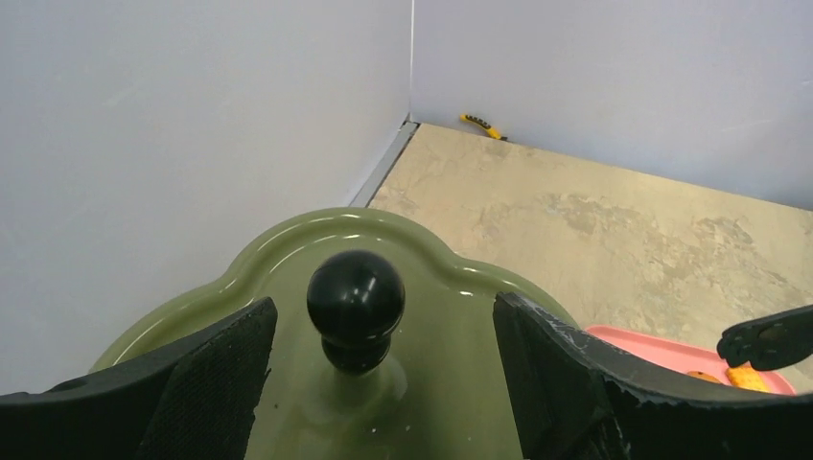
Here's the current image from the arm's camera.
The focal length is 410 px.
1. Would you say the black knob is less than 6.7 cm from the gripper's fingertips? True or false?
true
